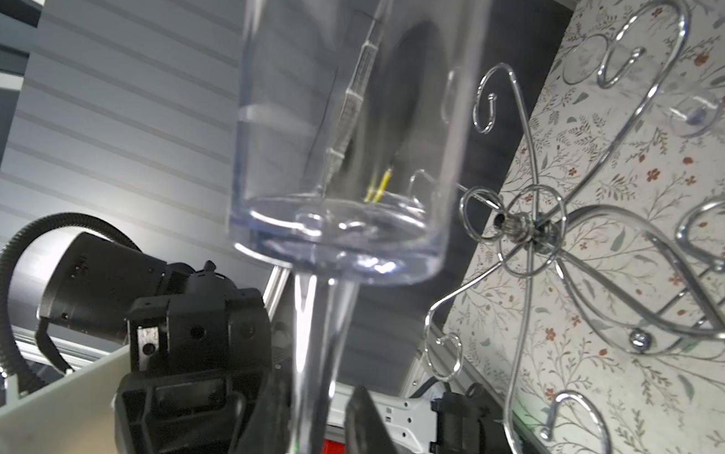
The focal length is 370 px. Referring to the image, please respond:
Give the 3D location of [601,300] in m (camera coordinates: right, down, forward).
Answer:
(0.320, 0.091, 0.560)

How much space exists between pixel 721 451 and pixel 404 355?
56.3 centimetres

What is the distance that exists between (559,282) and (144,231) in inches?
29.20

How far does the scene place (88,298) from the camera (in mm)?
210

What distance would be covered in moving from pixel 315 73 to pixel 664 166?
0.61 metres

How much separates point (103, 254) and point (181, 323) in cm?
10.2

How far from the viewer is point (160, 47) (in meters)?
0.63

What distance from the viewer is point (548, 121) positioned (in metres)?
0.75

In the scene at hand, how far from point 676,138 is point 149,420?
64.7 centimetres

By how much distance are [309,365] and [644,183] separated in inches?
24.06

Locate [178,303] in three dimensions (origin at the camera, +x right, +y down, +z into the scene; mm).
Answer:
(-89, 34, 173)

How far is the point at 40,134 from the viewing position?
60.7cm

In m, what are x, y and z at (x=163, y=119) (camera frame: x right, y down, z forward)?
(-0.384, -0.192, 0.659)

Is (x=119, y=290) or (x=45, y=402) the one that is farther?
(x=119, y=290)

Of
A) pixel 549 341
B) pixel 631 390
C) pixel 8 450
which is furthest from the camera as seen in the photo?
pixel 549 341

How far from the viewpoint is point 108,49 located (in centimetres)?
60.7

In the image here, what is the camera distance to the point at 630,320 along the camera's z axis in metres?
0.52

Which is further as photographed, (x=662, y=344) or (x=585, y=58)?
(x=585, y=58)

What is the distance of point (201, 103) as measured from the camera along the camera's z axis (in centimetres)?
67.0

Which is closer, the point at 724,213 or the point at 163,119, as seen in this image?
the point at 724,213

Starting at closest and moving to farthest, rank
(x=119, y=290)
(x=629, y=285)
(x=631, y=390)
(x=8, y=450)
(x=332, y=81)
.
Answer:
(x=332, y=81) → (x=8, y=450) → (x=119, y=290) → (x=631, y=390) → (x=629, y=285)

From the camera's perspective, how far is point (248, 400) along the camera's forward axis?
0.544 ft

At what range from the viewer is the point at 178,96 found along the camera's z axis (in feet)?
2.15
